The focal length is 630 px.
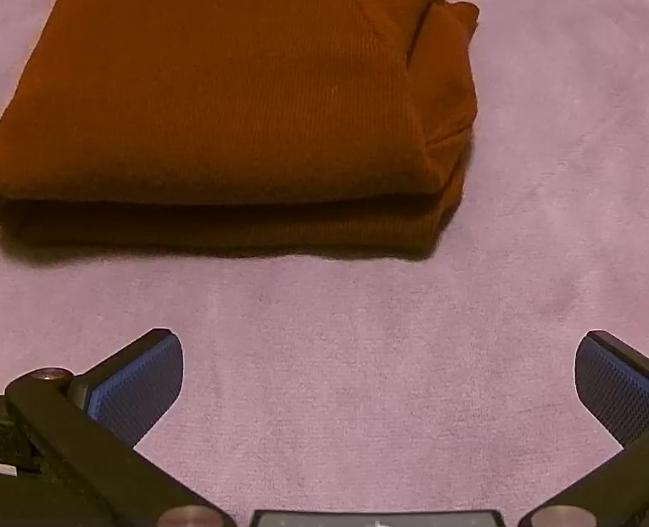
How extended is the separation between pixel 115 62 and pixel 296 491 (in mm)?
205

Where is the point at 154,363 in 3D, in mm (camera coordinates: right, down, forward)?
(-31, 19, 112)

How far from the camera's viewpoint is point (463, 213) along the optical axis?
0.28m

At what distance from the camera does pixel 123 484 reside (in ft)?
0.21

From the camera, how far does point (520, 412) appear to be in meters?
0.23

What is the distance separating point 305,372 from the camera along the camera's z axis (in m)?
0.25

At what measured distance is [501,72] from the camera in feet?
1.03

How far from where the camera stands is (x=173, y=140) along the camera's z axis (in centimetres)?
25.1

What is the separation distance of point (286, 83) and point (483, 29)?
14.0cm

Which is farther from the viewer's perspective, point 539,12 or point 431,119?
point 539,12

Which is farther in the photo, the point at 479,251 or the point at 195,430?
the point at 479,251

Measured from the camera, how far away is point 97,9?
0.30m

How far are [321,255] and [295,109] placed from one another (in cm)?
6.3

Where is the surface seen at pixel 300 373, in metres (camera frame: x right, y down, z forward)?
(-0.010, 0.043, 0.247)

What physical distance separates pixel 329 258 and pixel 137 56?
13.1 centimetres

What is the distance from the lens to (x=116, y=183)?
0.831ft

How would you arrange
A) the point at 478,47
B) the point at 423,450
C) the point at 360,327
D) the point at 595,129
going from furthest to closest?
the point at 478,47 → the point at 595,129 → the point at 360,327 → the point at 423,450

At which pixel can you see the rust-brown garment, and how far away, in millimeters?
(240, 72), 268 millimeters
